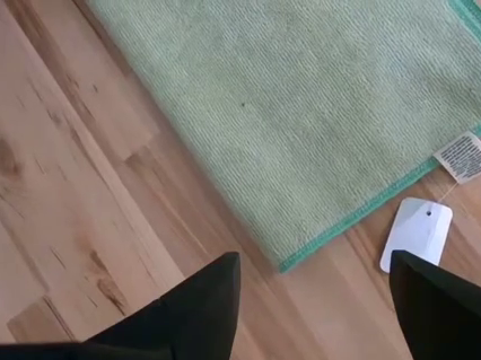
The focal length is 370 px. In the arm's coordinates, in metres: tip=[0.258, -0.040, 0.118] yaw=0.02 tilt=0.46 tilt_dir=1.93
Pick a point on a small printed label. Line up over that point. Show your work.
Small printed label: at (464, 156)
Going straight down, the gripper lands at: (334, 247)
Error right in the image ≈ 0.082 m
Error up in the image ≈ 0.057 m
Image right, in the arm's axes = (cos(yaw), sin(yaw)) = (cos(0.02), sin(0.02)) = (1.000, 0.020)
Image up, in the arm's axes = (-sin(yaw), cos(yaw)) = (-0.020, 1.000)
Move = error right · image right + error up · image up = 0.082 · (1.000, 0.020) + 0.057 · (-0.020, 1.000) = (0.081, 0.059) m
New position = tip + move = (0.258, -0.040) + (0.081, 0.059) = (0.339, 0.019) m
Length of the move = √(0.081² + 0.059²) = 0.100 m
Already lined up (within 0.02 m)? 0.100 ≥ 0.02, so no
